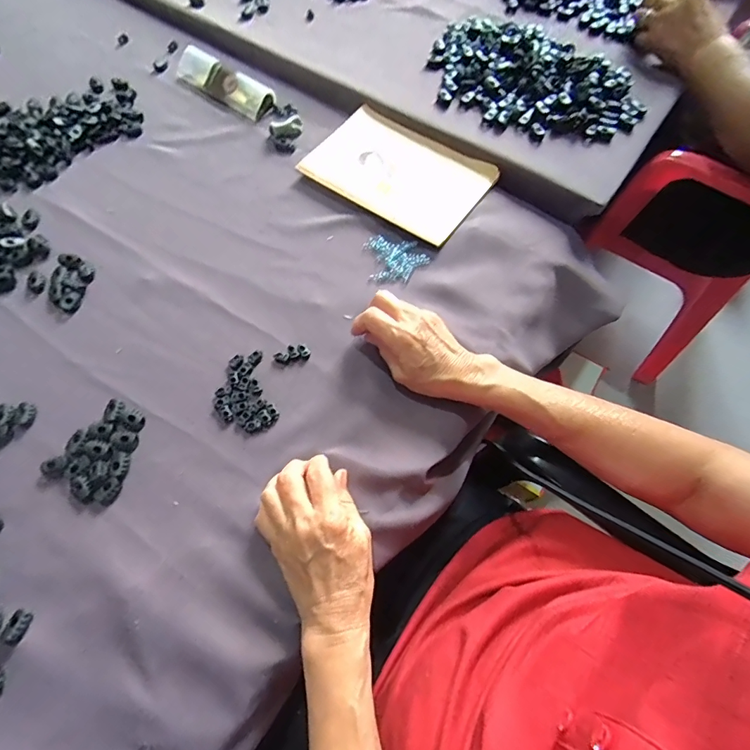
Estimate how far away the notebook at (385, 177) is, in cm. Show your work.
Endpoints: (329, 134), (471, 210)
True span ≈ 19.5 cm
Span in pixels = √((471 − 329)² + (210 − 134)²) = 161 px
Focal length ≈ 430 px
Depth = focal length × true span / span in pixels = 430 × 19.5 / 161 = 52.1 cm
